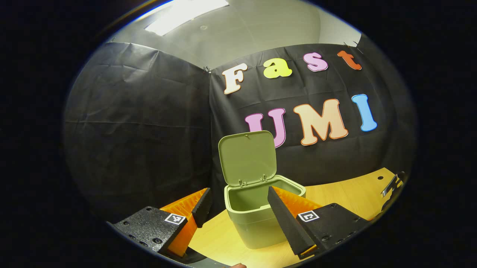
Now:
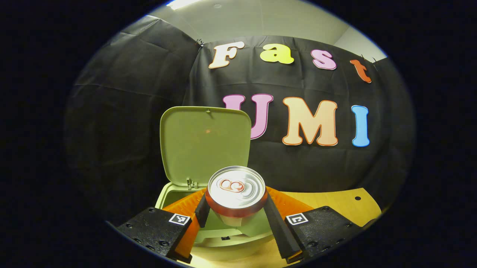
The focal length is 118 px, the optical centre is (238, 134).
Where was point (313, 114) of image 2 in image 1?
[320, 115]
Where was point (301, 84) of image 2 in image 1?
[304, 91]
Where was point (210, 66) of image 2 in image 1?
[225, 92]
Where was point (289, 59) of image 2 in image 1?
[288, 71]
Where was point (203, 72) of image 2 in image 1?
[221, 98]
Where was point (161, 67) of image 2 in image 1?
[185, 101]
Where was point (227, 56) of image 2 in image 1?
[236, 79]
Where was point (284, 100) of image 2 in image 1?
[294, 109]
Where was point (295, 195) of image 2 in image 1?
[323, 187]
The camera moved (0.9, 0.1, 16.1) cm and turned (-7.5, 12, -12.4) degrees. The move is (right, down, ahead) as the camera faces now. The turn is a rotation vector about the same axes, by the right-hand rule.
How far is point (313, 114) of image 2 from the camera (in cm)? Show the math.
Match in image 1: (320, 115)
Lens distortion: too large to triangulate
Estimated depth ≈ 58.6 cm
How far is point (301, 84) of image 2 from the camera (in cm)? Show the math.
Match in image 1: (304, 91)
Lens distortion: too large to triangulate
Estimated depth ≈ 60.2 cm
